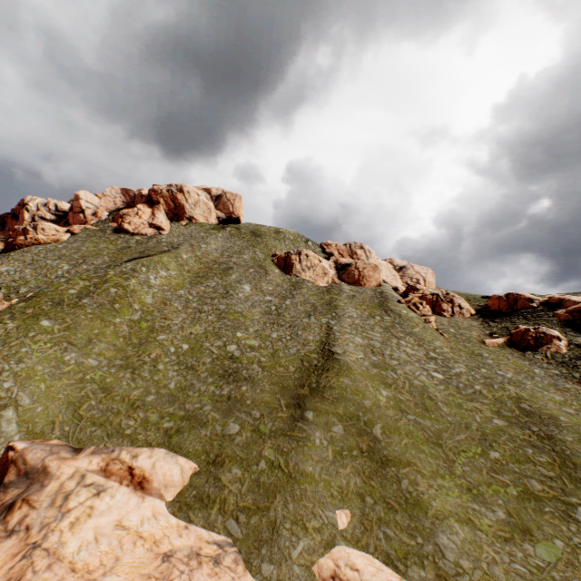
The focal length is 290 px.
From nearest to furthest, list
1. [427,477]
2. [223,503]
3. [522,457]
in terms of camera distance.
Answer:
1. [223,503]
2. [427,477]
3. [522,457]

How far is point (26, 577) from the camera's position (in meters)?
11.8

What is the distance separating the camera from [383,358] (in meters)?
35.6

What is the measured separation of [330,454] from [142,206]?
77.1 metres

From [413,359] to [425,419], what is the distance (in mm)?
11503

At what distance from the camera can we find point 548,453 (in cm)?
2298

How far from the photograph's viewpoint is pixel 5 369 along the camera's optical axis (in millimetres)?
24641

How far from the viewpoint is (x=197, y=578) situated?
1245 cm

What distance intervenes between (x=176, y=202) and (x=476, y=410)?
258 feet

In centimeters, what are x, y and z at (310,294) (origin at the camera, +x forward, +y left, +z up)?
(5381, -378, -76)

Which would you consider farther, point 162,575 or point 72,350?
point 72,350

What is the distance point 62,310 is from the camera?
34219mm

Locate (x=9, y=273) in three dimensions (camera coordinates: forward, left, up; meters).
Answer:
(50.28, 48.63, 2.91)

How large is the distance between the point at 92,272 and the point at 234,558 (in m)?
42.5

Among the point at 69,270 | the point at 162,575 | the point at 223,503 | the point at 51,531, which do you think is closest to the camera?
the point at 162,575

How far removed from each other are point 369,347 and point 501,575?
23.6 meters

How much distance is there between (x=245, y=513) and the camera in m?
17.4

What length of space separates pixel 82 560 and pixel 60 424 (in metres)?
13.6

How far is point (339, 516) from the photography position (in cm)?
1767

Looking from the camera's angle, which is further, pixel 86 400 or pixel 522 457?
pixel 86 400

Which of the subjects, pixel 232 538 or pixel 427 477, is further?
pixel 427 477

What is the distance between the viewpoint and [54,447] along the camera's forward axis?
18703 millimetres

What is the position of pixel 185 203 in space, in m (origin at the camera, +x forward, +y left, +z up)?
(79.62, 28.74, 23.76)
